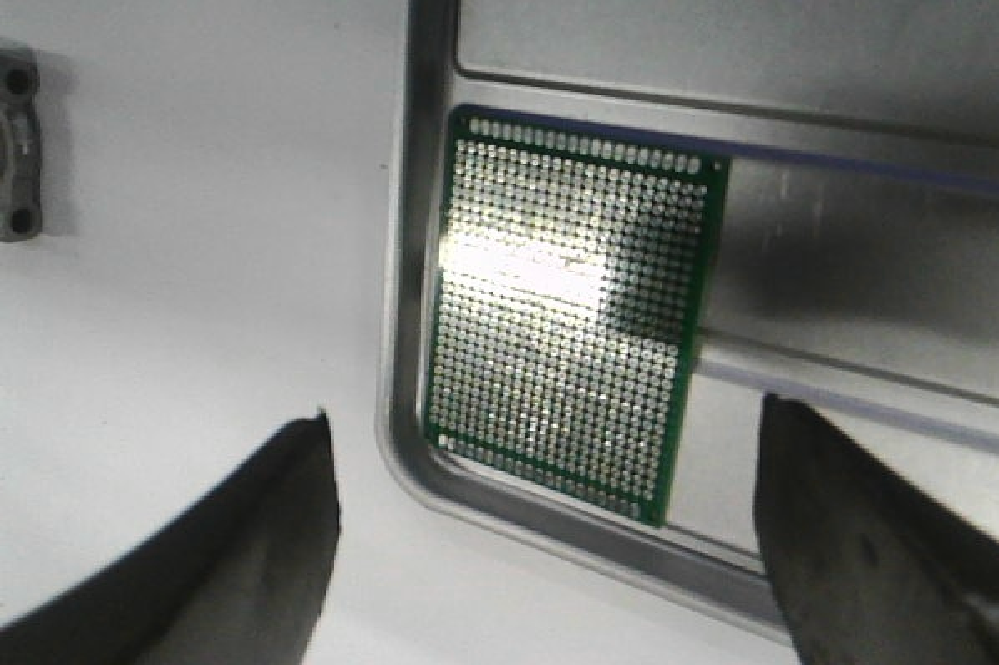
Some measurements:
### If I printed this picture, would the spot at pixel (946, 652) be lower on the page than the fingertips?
Yes.

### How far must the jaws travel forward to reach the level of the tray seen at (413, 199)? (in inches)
Still 3.0 inches.

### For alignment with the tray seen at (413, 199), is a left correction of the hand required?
yes

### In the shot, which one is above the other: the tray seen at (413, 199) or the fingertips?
The tray seen at (413, 199) appears above the fingertips in the shot.

